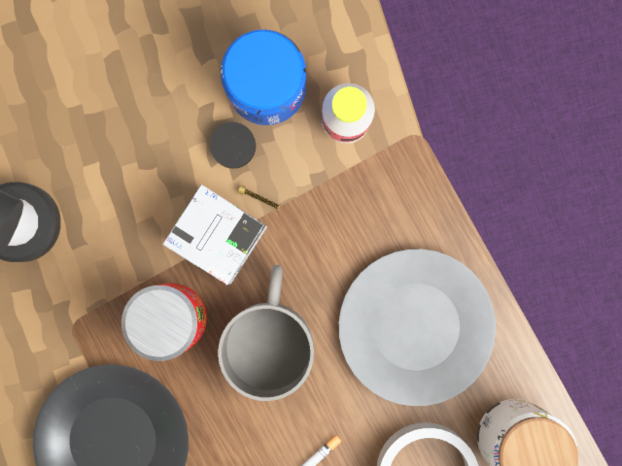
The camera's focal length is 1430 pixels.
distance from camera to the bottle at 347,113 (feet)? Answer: 4
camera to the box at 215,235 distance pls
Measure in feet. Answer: 4
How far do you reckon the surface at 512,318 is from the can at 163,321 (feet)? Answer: 1
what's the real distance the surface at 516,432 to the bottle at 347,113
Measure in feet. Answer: 1
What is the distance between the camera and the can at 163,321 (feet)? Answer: 4
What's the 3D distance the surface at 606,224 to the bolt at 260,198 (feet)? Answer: 3
